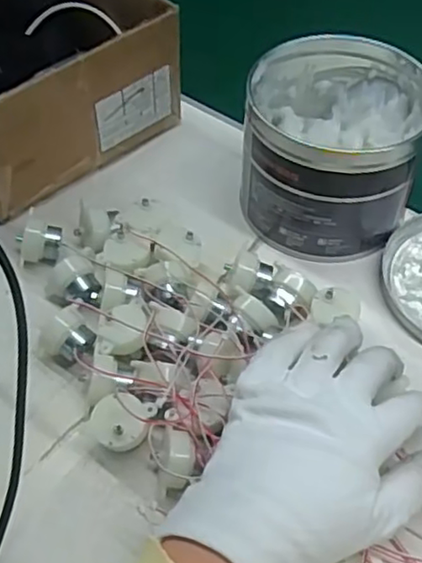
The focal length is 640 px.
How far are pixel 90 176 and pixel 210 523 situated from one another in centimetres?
33.0

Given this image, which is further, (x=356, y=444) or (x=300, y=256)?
(x=300, y=256)

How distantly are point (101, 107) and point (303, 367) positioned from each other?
26.3 cm

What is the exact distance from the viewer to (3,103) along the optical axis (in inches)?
17.00

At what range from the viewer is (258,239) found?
19.19 inches

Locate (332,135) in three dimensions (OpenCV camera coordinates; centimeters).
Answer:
(9.6, -11.4, 51.1)

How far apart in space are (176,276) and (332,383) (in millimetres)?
138

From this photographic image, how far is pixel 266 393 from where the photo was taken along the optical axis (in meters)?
0.332

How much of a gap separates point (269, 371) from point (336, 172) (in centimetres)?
16.5

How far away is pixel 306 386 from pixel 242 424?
1.58 inches

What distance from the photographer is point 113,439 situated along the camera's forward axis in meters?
0.359

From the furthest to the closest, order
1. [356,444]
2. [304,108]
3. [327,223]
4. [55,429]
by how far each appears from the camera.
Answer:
[304,108], [327,223], [55,429], [356,444]

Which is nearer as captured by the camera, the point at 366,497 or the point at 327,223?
the point at 366,497

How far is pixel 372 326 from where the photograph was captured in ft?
1.423

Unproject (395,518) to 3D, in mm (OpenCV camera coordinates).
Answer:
(91, 116, 308)

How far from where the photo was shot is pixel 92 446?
1.248 ft

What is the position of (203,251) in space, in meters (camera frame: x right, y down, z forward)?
(-0.005, -0.021, 0.462)

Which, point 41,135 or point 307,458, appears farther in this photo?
point 41,135

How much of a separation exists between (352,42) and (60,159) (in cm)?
22.9

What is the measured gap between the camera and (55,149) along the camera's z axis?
480 mm

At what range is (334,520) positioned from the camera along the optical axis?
0.291 m

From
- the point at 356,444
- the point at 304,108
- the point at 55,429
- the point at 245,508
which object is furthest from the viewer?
the point at 304,108

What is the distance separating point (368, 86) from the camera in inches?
19.41
